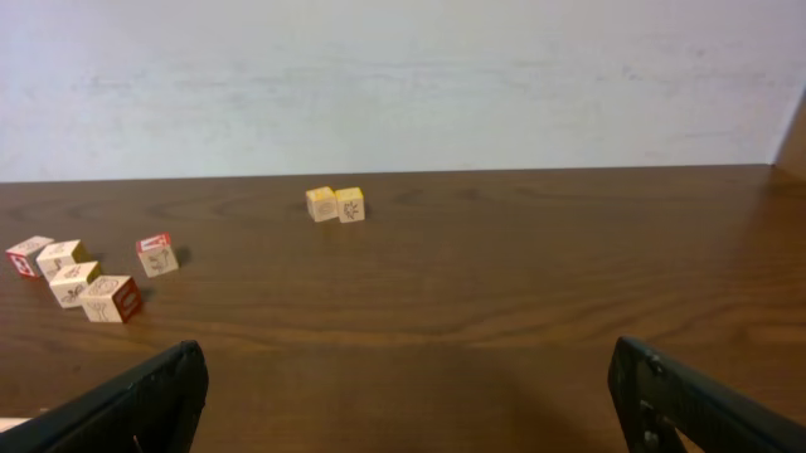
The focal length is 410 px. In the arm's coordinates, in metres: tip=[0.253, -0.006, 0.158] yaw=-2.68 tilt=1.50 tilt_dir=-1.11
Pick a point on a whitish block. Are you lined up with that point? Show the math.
Whitish block: at (71, 281)
Going straight down, the gripper lands: below the picture
Offset right in the picture ≈ -0.297 m
Offset up in the picture ≈ 0.220 m
Picture right, in the arm's axes = (cos(yaw), sin(yaw)) = (cos(-2.68), sin(-2.68)) = (-0.895, -0.445)
Picture up, in the arm's axes = (-sin(yaw), cos(yaw)) = (0.445, -0.895)
Move = offset right × picture right + offset up × picture up = -0.297 × (-0.895, -0.445) + 0.220 × (0.445, -0.895) = (0.364, -0.065) m
Target = tip + move = (0.253, -0.006) + (0.364, -0.065) = (0.617, -0.071) m
Distance to move = √(0.364² + (-0.065)²) = 0.370 m
Lined up (within 0.02 m)? 0.370 ≥ 0.02, so no
